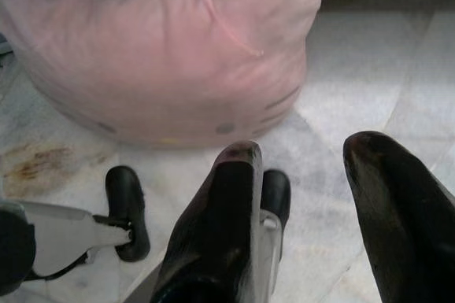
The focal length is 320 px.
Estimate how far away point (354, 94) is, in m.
0.639
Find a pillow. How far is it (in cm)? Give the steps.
Position in the image: (165, 58)
Edge pixels: (10, 43), (305, 63)
Apparent size = sqrt((305 - 10)^2 + (63 - 43)^2) = 296 px
Real size: about 38.1 cm
Distance from the camera = focal length * real size / apparent size = 320 * 38.1 / 296 = 41.2 cm
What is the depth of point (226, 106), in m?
0.446
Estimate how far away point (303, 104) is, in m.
0.642
